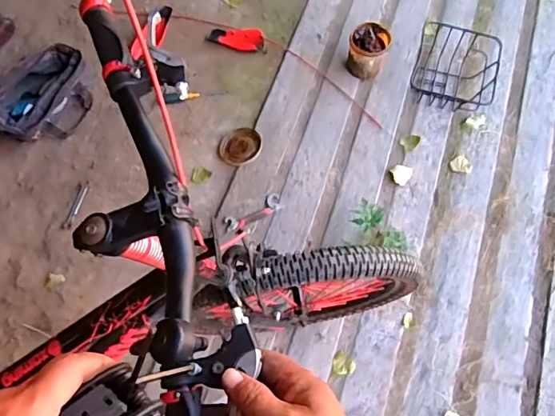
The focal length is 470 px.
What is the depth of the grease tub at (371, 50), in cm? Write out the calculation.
Edges: (368, 21), (368, 79)
Actual size across the line of sight ≈ 17.8 cm
Size in the image = 79 − 21 = 58 px
Distance = focal length × actual size / size in the image = 470 × 17.8 / 58 = 144.2 cm
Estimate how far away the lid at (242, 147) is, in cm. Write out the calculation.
Edges: (217, 147), (262, 147)
Actual size across the line of sight ≈ 13.3 cm
Size in the image = 262 − 217 = 45 px
Distance = focal length × actual size / size in the image = 470 × 13.3 / 45 = 138.9 cm
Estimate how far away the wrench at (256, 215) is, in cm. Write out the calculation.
Edges: (225, 228), (280, 199)
Actual size across the line of sight ≈ 17.1 cm
Size in the image = √((280 − 225)² + (228 − 199)²) = 62 px
Distance = focal length × actual size / size in the image = 470 × 17.1 / 62 = 129.6 cm
